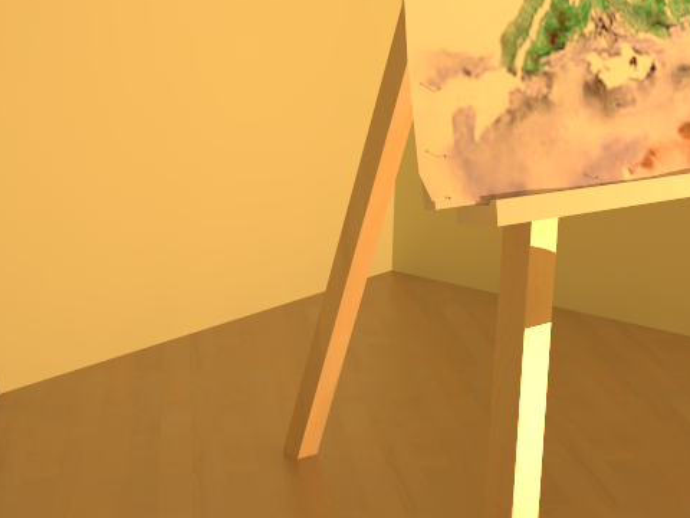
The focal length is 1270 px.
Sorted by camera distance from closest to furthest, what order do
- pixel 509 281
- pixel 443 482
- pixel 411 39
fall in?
1. pixel 411 39
2. pixel 509 281
3. pixel 443 482

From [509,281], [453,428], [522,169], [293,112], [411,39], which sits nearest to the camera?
[411,39]

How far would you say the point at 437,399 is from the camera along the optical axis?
9.61ft

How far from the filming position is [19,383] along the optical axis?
2.94 m

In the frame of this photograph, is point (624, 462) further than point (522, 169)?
Yes

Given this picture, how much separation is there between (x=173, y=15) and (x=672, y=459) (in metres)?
1.57

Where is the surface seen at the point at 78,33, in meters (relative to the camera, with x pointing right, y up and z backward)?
(-0.60, 0.50, -2.91)

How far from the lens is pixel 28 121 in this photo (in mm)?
2837

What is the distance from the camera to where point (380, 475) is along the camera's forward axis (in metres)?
2.51

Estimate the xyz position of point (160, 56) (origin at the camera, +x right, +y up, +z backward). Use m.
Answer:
(-0.44, 0.48, -3.11)

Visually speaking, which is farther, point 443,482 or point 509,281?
point 443,482

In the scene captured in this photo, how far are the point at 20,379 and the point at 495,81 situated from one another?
5.86ft

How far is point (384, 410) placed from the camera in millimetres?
2849

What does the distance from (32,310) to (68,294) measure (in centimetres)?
11

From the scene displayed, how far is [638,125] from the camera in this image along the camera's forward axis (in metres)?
1.63

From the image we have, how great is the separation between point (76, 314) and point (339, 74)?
1.10 metres

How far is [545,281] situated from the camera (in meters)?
1.62

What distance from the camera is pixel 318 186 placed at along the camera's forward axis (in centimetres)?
368

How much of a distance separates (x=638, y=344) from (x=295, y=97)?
1.15m

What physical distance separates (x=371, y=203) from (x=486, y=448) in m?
0.67

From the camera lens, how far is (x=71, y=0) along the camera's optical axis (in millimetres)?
2875

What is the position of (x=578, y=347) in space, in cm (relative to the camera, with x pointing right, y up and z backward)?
(62, -23, -333)

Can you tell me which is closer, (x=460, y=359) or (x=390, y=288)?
(x=460, y=359)
